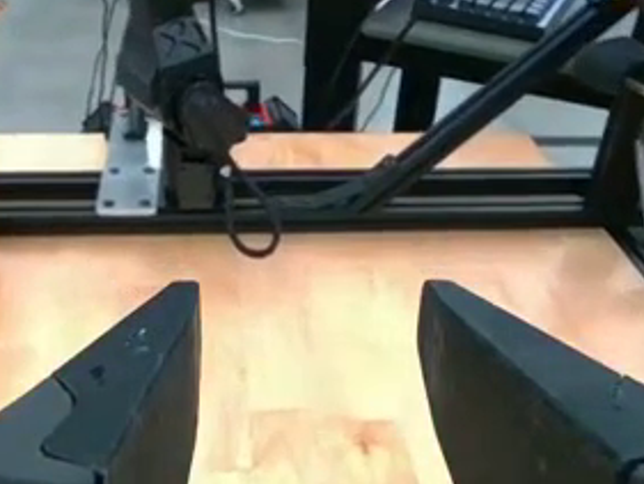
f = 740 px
Q: The surface at column 601, row 425 — depth? No need to be exact.
A: 7 cm
Q: The surface at column 209, row 436 — depth? No need to be exact.
A: 45 cm
Q: The surface at column 276, row 306 — depth? No need to be exact.
A: 55 cm
Q: The surface at column 21, row 86 — depth? No need to be exact.
A: 272 cm
Q: The surface at column 390, row 260 — depth? No need to be exact.
A: 61 cm
Q: The surface at column 250, row 404 — depth? No need to be exact.
A: 48 cm
Q: How far is the surface at column 79, row 51 from me, looking through this camera? No need to be exact.
A: 301 cm
